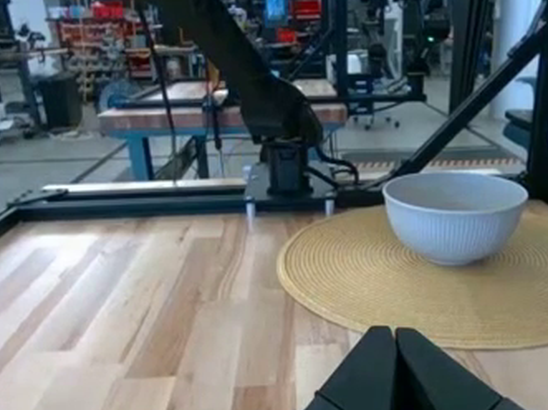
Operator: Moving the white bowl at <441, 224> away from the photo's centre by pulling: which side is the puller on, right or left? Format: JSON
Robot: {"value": "right"}
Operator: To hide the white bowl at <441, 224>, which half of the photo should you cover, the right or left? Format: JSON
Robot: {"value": "right"}
